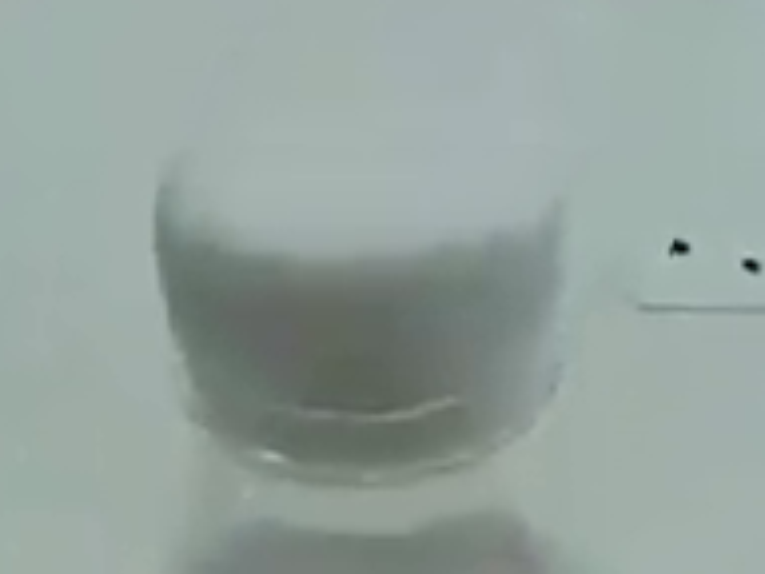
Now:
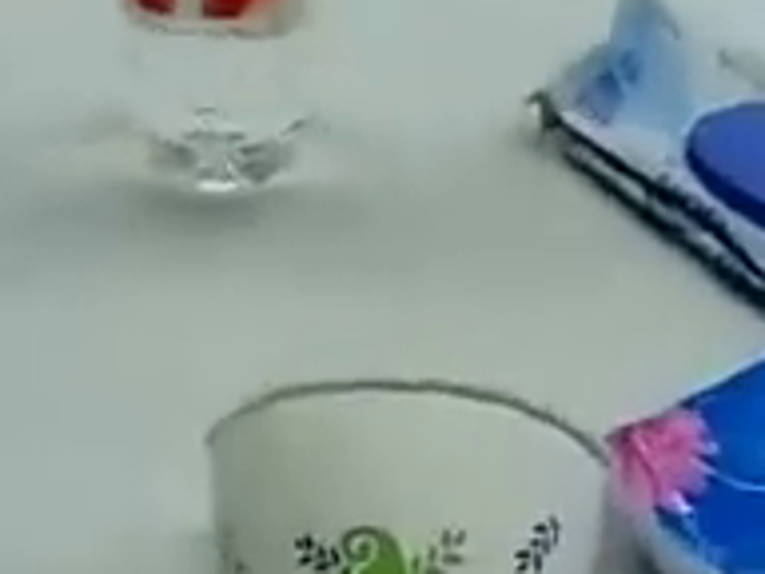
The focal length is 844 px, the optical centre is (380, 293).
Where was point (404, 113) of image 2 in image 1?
out of view
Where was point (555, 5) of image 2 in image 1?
out of view
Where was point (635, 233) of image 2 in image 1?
out of view
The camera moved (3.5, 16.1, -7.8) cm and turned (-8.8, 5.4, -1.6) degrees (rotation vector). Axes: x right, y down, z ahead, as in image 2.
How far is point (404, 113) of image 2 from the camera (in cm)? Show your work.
Same point in image 1: out of view, so can't triangulate
Estimated depth ≈ 28.0 cm
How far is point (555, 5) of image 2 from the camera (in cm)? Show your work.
Same point in image 1: out of view, so can't triangulate
Estimated depth ≈ 34.3 cm
